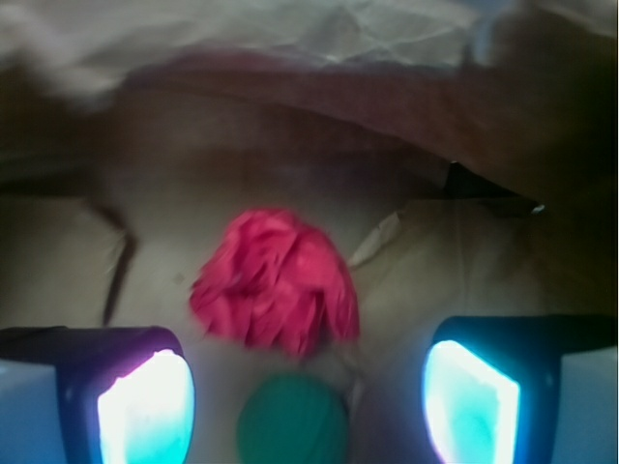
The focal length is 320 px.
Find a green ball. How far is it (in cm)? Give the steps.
Location: (293, 422)
Endpoints: (239, 419), (346, 419)
Apparent size = 346 - 239 = 107 px
Actual size: about 3.8 cm
Depth = focal length * actual size / apparent size = 320 * 3.8 / 107 = 11.4 cm
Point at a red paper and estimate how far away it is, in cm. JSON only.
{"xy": [276, 284], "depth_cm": 9.8}
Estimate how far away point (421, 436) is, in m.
0.127
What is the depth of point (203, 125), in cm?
12.2
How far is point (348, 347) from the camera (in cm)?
13.1
